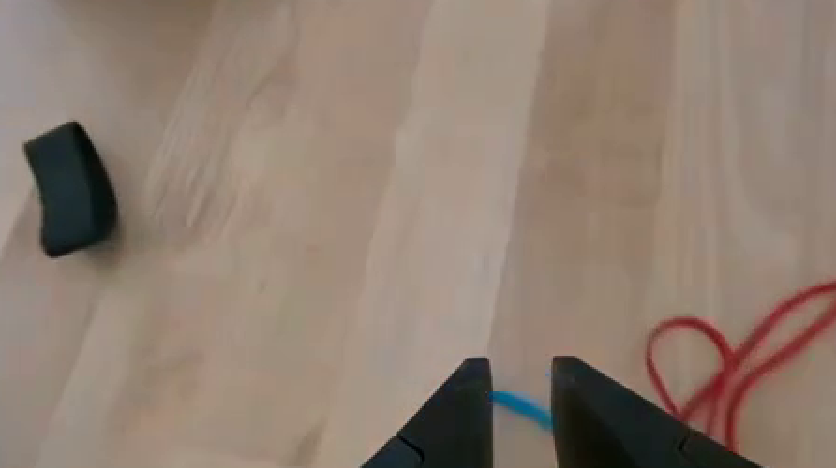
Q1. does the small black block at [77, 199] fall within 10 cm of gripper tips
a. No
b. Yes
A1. a. No

